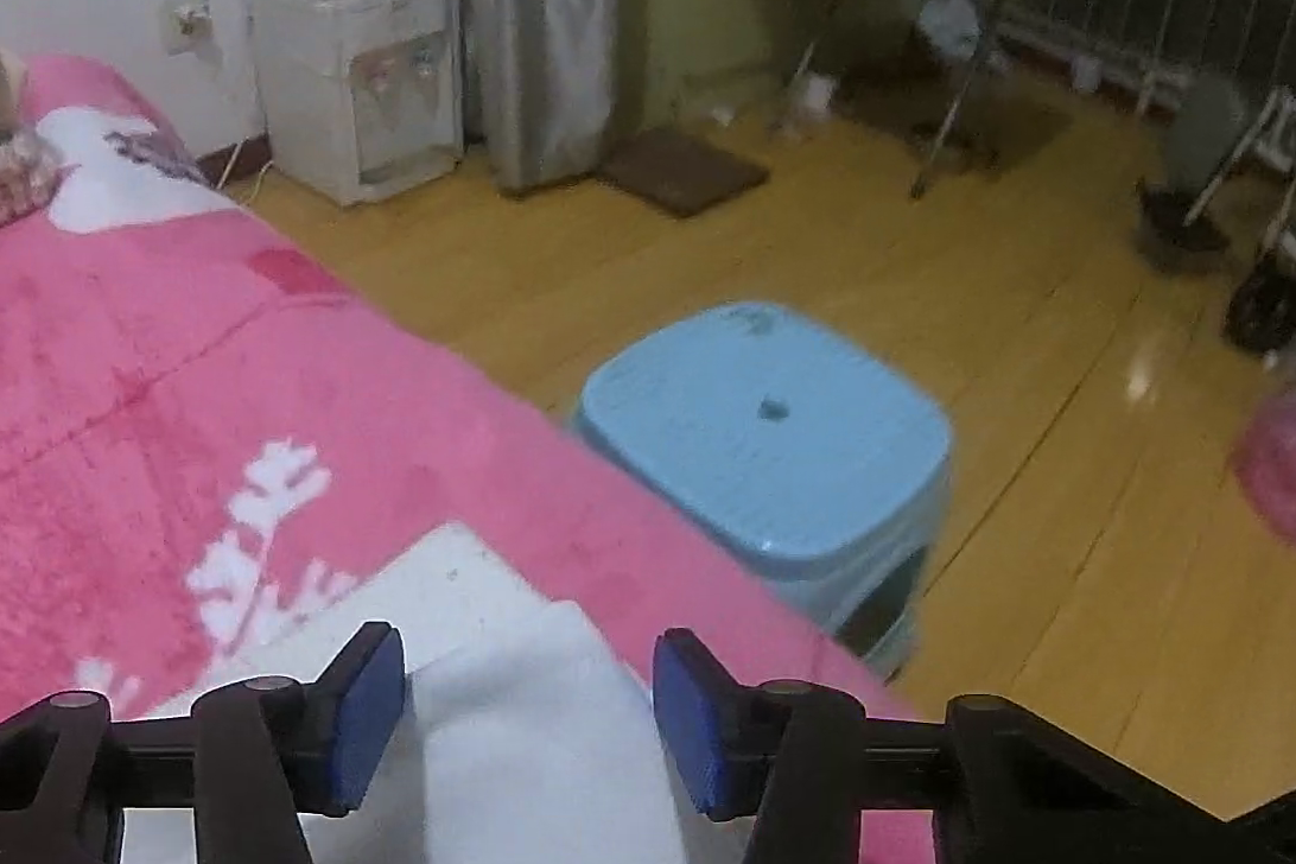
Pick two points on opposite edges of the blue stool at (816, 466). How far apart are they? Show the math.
Physical size ≈ 26.6 cm
Opposite edges: (651, 335), (926, 554)
Size in pixels = sqrt((926 - 651)^2 + (554 - 335)^2) = 352 px
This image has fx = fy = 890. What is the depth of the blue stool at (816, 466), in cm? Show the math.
Distance = focal length * physical size / size in pixels = 890 * 26.6 / 352 = 67.3 cm
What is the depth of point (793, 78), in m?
1.650
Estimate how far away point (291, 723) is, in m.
0.098
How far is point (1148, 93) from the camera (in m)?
1.893
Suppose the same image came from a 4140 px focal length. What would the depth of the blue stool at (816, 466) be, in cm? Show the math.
Distance = focal length * physical size / size in pixels = 4140 * 26.6 / 352 = 312.9 cm
